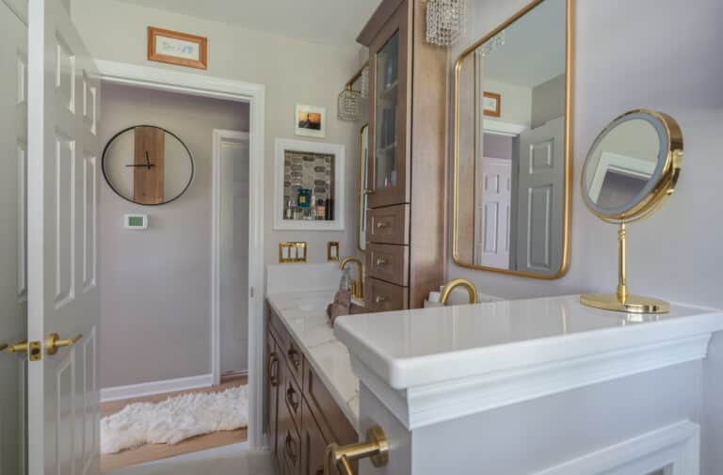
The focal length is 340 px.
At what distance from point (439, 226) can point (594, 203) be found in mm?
624

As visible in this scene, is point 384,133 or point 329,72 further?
point 329,72

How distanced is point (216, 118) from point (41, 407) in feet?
7.83

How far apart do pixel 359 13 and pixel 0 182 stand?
67.9 inches

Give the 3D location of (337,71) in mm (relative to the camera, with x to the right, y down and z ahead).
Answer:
(-158, -1087, 2264)

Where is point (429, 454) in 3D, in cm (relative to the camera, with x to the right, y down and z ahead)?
(9, 27, 43)

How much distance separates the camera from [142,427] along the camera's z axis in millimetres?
2211

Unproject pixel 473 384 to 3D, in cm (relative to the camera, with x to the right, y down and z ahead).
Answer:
(14, 19, 43)

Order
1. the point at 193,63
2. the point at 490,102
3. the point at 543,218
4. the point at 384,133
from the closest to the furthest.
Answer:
the point at 543,218
the point at 490,102
the point at 384,133
the point at 193,63

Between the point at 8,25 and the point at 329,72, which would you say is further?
the point at 329,72

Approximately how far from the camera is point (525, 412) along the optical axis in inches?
19.5

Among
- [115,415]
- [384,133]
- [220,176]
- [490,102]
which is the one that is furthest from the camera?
[220,176]

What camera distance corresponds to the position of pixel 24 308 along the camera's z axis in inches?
45.9

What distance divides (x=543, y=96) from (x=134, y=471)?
2540mm

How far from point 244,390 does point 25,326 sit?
5.89 feet

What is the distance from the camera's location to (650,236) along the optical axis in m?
0.72

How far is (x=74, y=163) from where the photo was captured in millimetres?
1261

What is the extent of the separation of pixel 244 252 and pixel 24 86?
1.94 metres

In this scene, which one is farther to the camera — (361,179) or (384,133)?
(361,179)

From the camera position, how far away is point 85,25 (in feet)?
5.72

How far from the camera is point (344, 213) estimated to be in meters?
2.25

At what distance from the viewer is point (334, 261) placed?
2.25 meters

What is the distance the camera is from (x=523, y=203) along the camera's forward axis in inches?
40.5
